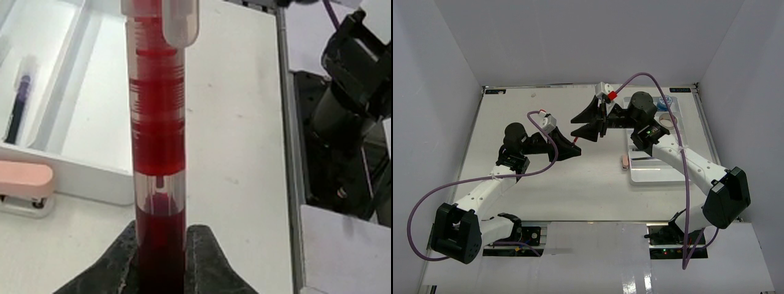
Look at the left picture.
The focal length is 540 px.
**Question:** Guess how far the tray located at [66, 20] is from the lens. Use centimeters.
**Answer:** Maybe 60.3 centimeters.

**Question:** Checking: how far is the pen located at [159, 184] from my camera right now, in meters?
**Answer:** Maybe 0.097 meters.

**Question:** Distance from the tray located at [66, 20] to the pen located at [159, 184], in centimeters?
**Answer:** It comes to 54.4 centimeters.

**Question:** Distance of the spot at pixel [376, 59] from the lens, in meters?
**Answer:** 0.483 meters, roughly.

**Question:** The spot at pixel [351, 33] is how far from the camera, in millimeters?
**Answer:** I'd say 498 millimeters.

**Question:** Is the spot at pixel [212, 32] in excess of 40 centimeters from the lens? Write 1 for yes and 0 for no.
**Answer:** 1

